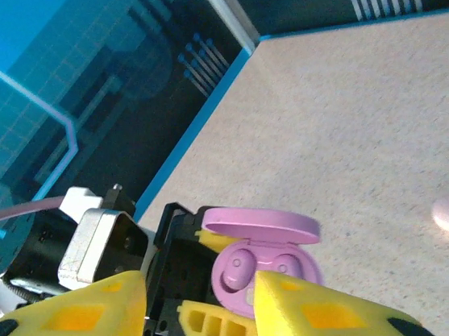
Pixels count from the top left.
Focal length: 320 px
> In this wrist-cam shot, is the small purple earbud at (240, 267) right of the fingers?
Yes
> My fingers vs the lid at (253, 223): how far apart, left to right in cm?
right by 2.5
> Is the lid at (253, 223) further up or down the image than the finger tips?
Up
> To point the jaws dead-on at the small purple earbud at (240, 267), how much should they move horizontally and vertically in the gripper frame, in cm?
right by 2.3 / down by 4.8
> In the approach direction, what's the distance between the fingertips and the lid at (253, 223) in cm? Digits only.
5.0
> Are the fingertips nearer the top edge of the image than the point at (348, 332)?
Yes
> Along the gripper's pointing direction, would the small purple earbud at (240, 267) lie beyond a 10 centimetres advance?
No
